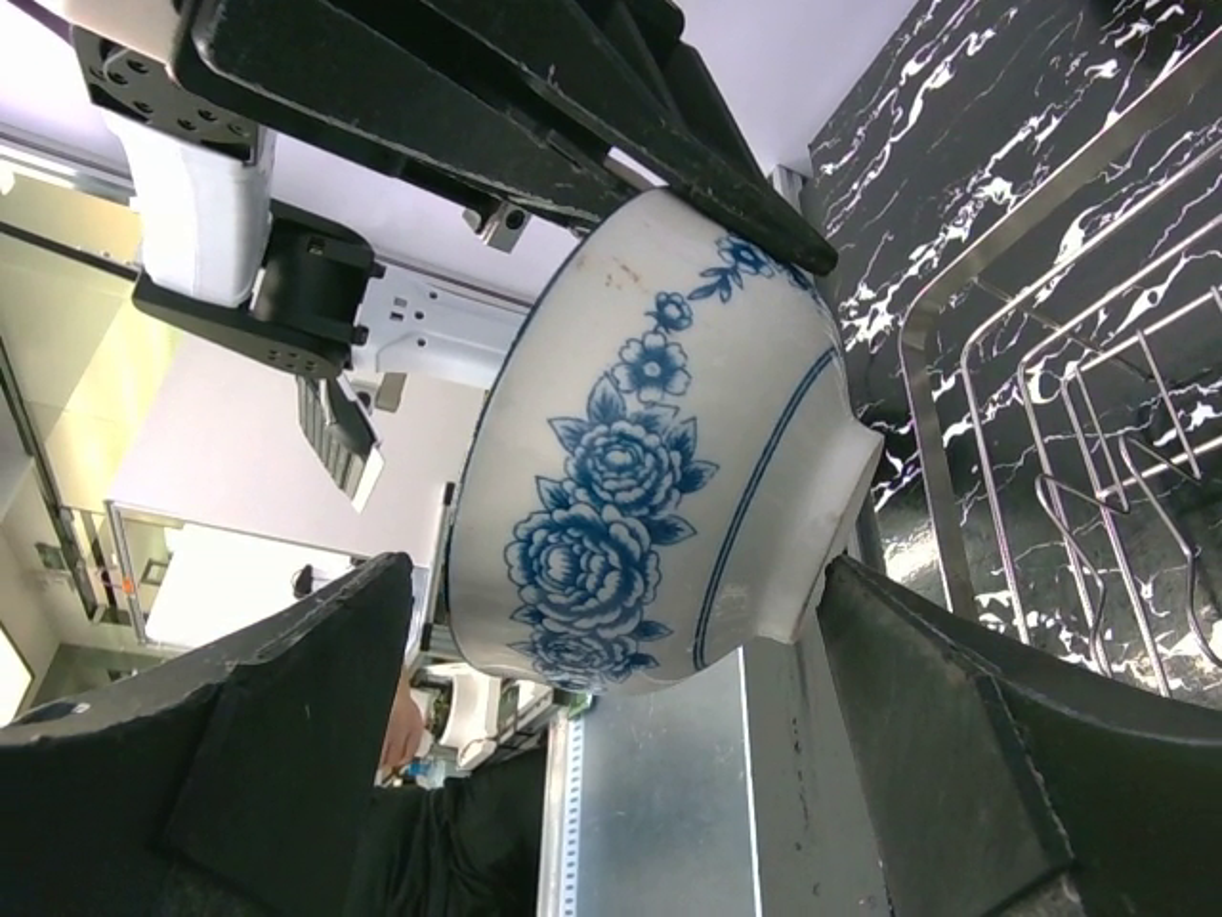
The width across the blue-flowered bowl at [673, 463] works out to 66 millimeters.
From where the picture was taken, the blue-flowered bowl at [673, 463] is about 121 millimeters away.
